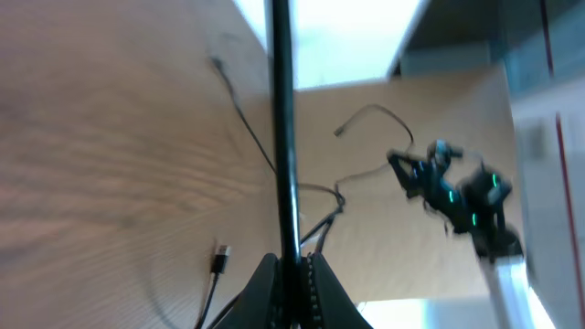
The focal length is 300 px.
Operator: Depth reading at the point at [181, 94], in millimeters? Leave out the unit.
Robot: 316
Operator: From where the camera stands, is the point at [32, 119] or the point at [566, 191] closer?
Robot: point at [32, 119]
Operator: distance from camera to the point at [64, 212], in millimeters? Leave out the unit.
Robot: 169
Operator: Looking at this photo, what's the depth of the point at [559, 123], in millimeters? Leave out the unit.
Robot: 2454
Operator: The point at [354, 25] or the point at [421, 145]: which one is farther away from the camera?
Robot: point at [421, 145]
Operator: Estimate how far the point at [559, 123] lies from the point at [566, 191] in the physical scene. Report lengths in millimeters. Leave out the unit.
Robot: 567
